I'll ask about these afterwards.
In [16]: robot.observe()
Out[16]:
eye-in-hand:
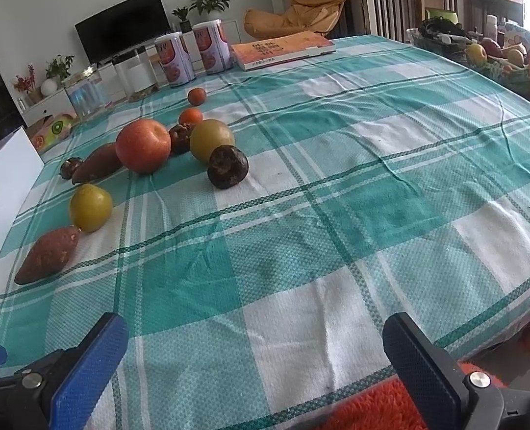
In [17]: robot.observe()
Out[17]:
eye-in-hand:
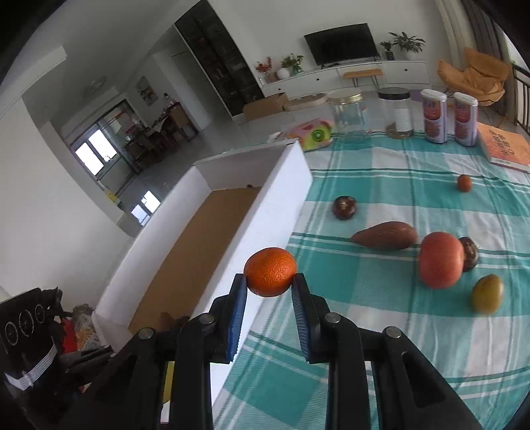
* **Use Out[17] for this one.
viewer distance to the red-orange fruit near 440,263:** 15.4 cm
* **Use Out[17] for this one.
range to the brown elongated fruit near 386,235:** 23.2 cm
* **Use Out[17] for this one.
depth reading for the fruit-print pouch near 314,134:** 46.9 cm
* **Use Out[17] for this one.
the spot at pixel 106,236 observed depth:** 152.6 cm
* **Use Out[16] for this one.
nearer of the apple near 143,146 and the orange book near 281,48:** the apple
